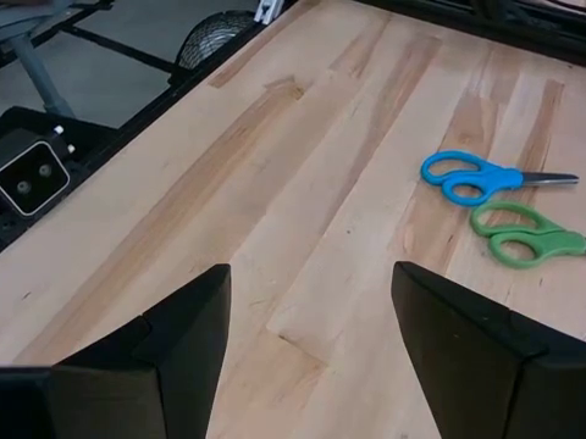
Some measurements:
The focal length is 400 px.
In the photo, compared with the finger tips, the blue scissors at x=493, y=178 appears higher.
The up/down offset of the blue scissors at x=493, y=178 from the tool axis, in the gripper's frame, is 2.7 centimeters down.
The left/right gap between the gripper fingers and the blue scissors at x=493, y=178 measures 15.4 centimeters to the right.
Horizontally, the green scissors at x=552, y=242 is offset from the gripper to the right.
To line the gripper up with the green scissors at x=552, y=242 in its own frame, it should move 17.9 centimeters to the right and 6.0 centimeters down.
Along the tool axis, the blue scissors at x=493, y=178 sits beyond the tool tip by 20.9 centimeters.
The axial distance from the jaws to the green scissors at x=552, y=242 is 16.0 centimeters.
